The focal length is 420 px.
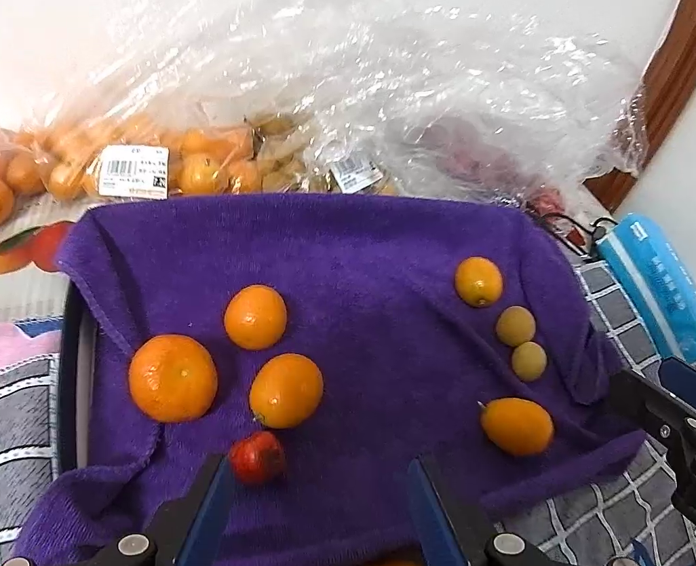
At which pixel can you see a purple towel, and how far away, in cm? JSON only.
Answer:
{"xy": [362, 294], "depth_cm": 26.2}

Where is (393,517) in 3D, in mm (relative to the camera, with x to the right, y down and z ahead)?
(23, 109, 174)

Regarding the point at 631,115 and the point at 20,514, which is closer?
the point at 20,514

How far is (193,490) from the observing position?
0.281 feet

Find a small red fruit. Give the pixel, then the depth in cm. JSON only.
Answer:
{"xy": [257, 459], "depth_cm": 15.9}

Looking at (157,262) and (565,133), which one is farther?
(565,133)

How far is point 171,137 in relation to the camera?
10.43 inches

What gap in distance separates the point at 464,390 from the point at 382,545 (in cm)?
11.8

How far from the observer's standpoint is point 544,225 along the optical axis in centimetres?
36.3

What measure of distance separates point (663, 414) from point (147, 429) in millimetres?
223

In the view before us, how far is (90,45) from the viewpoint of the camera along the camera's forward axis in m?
0.22

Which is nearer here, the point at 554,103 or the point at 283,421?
the point at 283,421

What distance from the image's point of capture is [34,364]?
6.80 inches

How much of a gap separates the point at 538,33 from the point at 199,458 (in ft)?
0.99

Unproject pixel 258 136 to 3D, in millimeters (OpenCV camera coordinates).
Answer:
(-69, -120, 317)

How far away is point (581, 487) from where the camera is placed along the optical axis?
21.0 cm

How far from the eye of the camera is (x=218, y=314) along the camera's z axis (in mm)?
225

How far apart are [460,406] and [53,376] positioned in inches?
8.85

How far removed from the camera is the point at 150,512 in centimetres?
14.4
